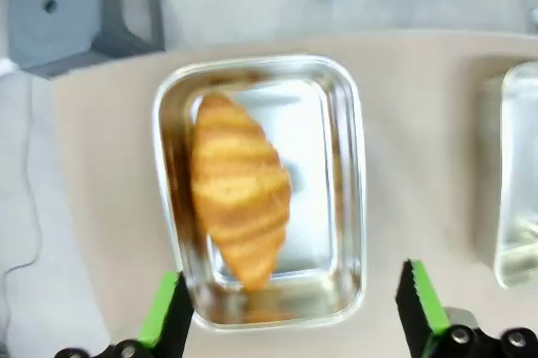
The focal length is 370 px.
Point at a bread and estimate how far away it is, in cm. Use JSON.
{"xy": [239, 178], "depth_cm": 23.7}
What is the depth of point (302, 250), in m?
0.294
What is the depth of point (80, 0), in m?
0.654
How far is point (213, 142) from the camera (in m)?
0.239
